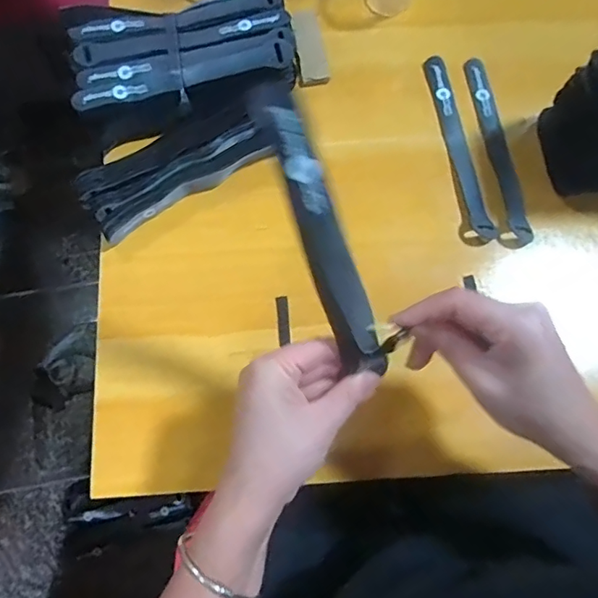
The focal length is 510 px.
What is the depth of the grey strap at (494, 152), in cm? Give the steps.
Edge pixels: (472, 58), (525, 246)
True span ≈ 18.0 cm
Span in pixels = sqrt((525 - 472)^2 + (246 - 58)^2) = 195 px
Distance from the camera = focal length * true span / span in pixels = 510 * 18.0 / 195 = 47.1 cm
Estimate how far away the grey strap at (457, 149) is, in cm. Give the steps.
Edge pixels: (427, 58), (486, 242)
True span ≈ 18.0 cm
Span in pixels = sqrt((486 - 427)^2 + (242 - 58)^2) = 193 px
Distance from the camera = focal length * true span / span in pixels = 510 * 18.0 / 193 = 47.6 cm
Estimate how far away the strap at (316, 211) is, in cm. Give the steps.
Edge pixels: (275, 82), (382, 375)
True span ≈ 17.1 cm
Span in pixels = sqrt((382 - 275)^2 + (375 - 82)^2) = 312 px
Distance from the camera = focal length * true span / span in pixels = 510 * 17.1 / 312 = 28.0 cm
